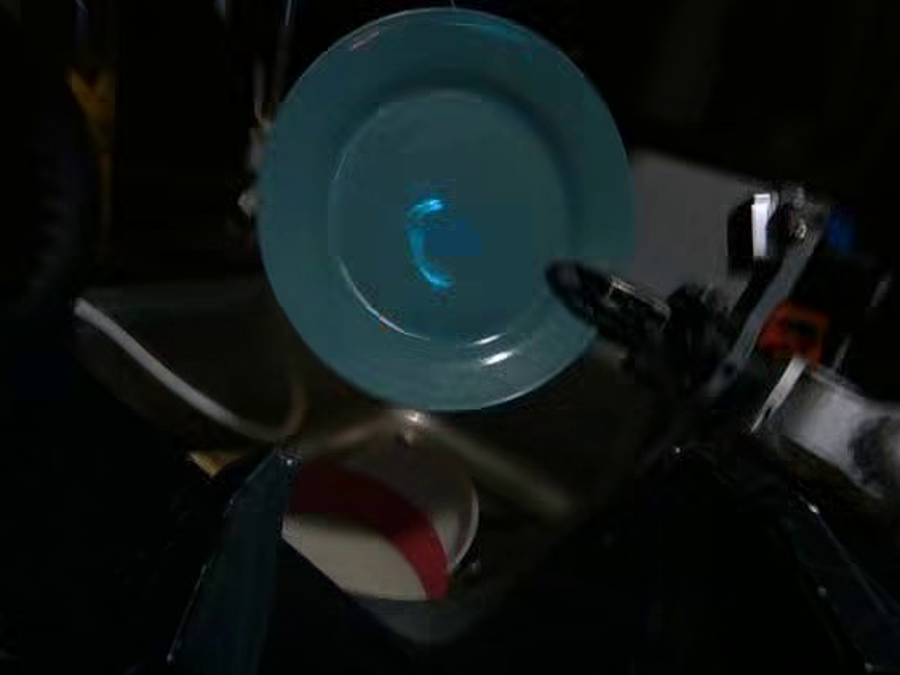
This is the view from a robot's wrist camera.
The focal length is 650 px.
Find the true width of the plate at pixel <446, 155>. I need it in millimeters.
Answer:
About 165 mm, judging by the image.
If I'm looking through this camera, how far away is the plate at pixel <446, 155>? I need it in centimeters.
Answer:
The camera is 35.3 cm from the plate at pixel <446, 155>.
